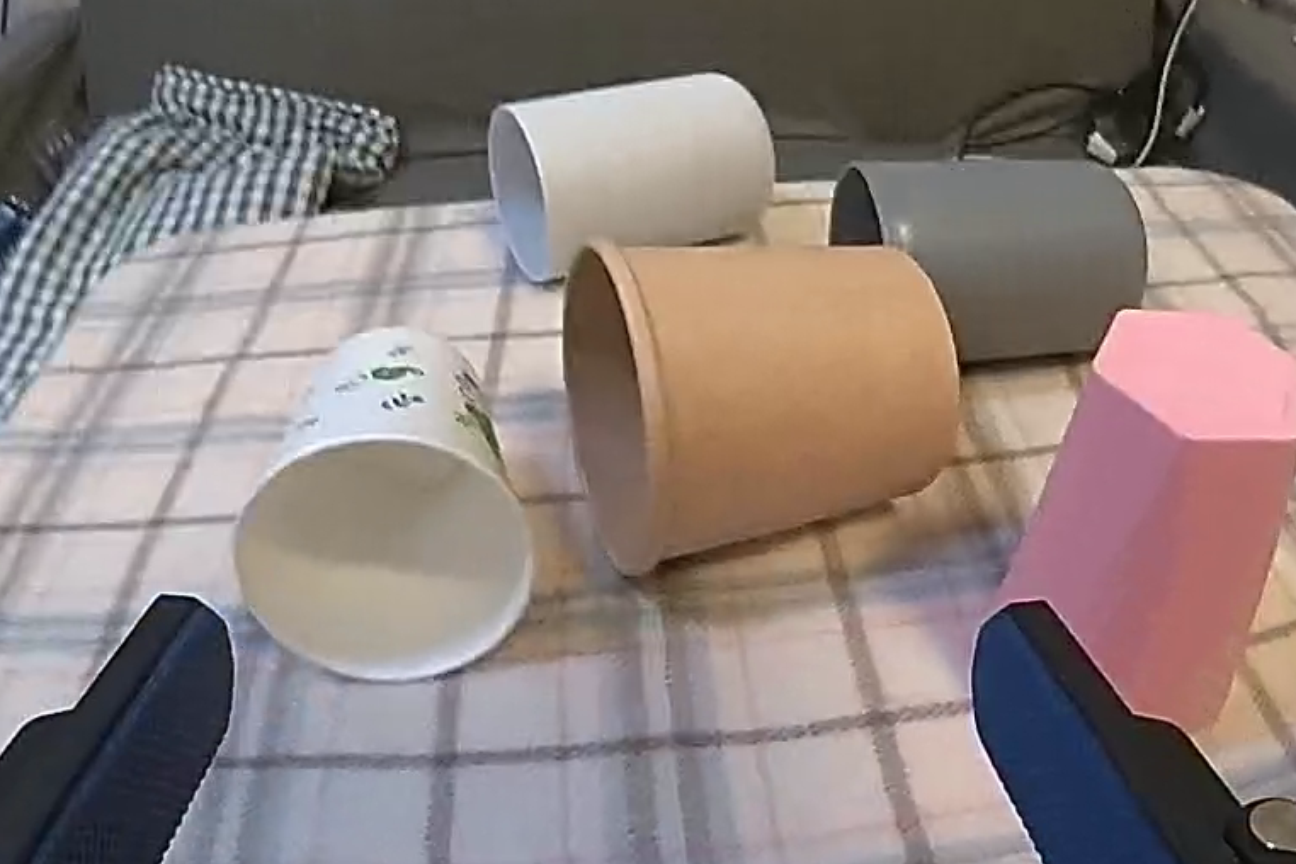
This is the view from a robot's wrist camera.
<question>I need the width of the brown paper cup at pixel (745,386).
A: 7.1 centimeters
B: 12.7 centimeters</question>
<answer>A</answer>
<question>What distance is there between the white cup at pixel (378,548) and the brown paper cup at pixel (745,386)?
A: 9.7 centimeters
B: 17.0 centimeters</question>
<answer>A</answer>
